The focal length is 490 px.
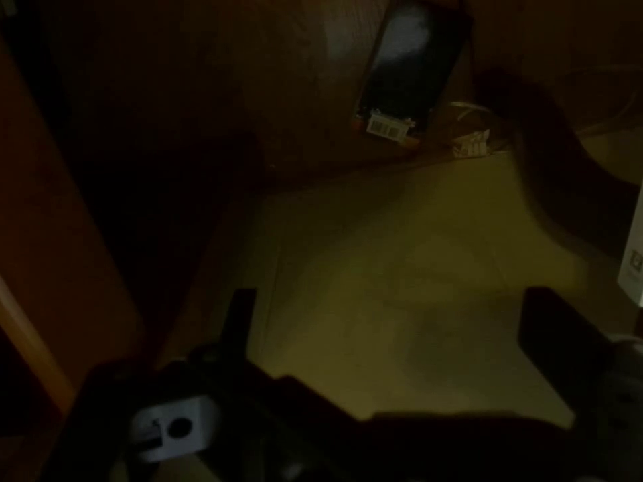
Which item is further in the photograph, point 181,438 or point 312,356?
point 312,356

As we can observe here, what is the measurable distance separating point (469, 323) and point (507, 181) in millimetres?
281

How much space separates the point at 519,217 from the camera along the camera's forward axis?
592 millimetres

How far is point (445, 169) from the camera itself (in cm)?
73.5

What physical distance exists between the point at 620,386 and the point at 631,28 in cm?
75.4

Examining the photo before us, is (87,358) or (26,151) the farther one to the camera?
(87,358)

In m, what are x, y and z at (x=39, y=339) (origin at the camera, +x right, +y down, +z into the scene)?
(-0.161, 0.056, 0.274)

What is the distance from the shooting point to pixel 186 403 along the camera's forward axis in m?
0.111

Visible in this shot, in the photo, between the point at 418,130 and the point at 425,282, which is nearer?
the point at 425,282

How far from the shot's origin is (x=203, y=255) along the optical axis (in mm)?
479

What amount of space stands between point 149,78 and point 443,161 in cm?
46.4

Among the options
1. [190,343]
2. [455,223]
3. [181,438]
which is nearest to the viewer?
[181,438]

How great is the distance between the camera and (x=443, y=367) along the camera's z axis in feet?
1.402

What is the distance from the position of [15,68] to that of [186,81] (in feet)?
1.570

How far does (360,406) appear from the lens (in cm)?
41.0

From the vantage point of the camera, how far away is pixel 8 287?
255 millimetres

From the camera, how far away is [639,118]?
739 mm

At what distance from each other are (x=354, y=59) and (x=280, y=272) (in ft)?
1.095

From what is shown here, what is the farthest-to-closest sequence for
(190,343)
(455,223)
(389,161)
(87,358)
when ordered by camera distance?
(389,161), (455,223), (190,343), (87,358)

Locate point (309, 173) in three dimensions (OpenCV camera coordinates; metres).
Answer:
(-0.020, -0.112, 0.807)

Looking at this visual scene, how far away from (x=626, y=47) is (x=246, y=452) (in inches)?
31.47

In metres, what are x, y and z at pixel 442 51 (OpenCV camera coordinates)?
(0.166, -0.262, 0.689)

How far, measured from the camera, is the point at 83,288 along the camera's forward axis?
1.042 ft
